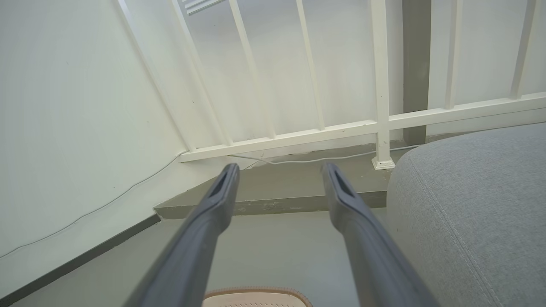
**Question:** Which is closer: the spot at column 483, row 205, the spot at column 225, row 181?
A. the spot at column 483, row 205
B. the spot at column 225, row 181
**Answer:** B. the spot at column 225, row 181

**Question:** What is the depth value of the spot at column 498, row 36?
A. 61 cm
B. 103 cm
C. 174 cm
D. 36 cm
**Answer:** A. 61 cm

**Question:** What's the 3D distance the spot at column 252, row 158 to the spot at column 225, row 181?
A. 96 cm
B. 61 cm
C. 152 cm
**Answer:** A. 96 cm

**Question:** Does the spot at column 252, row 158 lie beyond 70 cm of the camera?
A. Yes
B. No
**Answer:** A. Yes

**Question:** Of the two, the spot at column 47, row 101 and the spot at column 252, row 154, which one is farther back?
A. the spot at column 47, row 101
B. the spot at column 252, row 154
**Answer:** B. the spot at column 252, row 154

